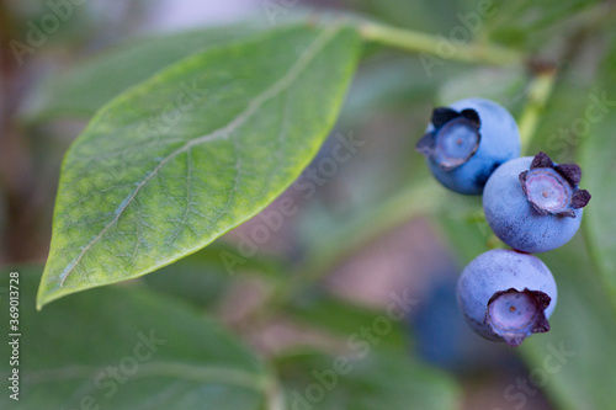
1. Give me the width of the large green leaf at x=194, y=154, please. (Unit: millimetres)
23
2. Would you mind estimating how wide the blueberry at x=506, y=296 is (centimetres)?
1.2
